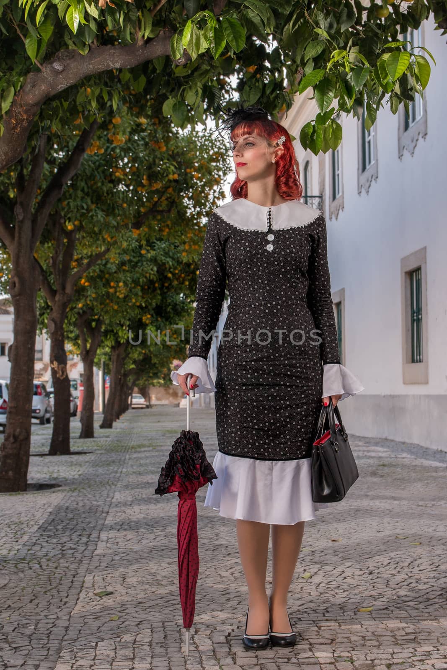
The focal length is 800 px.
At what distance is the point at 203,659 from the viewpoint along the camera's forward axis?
3.12 m

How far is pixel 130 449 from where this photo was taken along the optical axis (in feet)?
54.7

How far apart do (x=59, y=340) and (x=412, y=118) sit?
299 inches

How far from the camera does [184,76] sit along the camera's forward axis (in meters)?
6.07

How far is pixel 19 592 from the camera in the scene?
437 cm

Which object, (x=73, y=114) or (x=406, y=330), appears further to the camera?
(x=406, y=330)

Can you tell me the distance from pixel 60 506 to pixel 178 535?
5052mm

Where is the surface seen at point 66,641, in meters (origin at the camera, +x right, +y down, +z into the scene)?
(-0.68, 1.32, 3.44)

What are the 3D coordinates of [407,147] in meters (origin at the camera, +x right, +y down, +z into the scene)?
(3.23, -3.29, 14.00)

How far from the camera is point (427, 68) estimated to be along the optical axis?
324cm

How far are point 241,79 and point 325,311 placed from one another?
3719 mm

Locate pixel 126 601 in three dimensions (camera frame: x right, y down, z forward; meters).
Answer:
(-0.50, 1.36, 4.09)

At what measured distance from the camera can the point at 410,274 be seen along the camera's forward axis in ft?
47.2

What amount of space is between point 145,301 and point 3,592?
20163 millimetres

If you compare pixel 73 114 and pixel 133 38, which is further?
pixel 73 114

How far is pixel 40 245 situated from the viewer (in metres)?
14.6

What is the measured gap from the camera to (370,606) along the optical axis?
3834 millimetres

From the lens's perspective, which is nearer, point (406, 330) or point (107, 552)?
point (107, 552)

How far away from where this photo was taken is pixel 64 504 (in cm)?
819

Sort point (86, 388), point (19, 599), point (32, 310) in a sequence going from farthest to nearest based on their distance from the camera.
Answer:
point (86, 388)
point (32, 310)
point (19, 599)

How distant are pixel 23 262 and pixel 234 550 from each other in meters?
5.16

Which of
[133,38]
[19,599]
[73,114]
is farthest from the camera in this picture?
[73,114]

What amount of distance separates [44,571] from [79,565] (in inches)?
9.7
